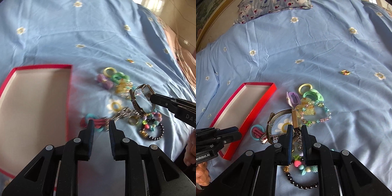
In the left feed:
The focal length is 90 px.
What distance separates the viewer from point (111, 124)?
4.20 inches

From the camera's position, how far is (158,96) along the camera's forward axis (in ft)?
0.488

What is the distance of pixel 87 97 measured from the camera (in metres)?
0.218

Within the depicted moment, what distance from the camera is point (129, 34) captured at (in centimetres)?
44.7

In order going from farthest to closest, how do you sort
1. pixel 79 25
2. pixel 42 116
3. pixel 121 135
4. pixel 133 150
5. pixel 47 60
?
pixel 79 25
pixel 47 60
pixel 42 116
pixel 121 135
pixel 133 150

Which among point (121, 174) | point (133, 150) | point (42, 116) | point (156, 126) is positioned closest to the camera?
point (133, 150)

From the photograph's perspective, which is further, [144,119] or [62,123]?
[144,119]

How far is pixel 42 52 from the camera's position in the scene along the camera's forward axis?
0.969 ft

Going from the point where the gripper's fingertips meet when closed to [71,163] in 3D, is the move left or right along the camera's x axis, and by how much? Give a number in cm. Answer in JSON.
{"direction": "left", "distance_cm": 2.3}

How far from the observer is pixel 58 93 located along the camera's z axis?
0.210 m

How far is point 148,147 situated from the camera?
0.064 meters

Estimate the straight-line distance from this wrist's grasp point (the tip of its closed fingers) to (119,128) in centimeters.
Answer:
6.7

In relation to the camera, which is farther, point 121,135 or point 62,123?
point 62,123

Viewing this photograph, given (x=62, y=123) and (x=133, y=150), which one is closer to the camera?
(x=133, y=150)

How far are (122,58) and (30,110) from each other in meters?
0.365

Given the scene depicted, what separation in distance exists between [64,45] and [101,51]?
0.162 metres

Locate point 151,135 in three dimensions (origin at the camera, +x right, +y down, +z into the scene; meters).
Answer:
(0.119, 0.084, 0.172)

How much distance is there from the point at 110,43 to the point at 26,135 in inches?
19.65

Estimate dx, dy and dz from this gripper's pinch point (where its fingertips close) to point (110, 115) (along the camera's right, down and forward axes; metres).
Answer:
(0.022, 0.002, 0.067)

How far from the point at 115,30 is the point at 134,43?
0.472 feet

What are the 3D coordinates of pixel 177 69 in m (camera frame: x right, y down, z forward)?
(0.554, -0.202, 0.449)

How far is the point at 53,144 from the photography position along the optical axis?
0.140m

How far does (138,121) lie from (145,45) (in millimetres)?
551

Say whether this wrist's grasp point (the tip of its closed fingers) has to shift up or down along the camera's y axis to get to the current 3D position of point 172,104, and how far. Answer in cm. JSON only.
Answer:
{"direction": "up", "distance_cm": 2.6}

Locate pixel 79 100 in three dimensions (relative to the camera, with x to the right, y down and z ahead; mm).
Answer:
(-41, 7, 208)

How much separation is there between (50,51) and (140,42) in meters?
0.523

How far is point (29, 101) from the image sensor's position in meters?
0.179
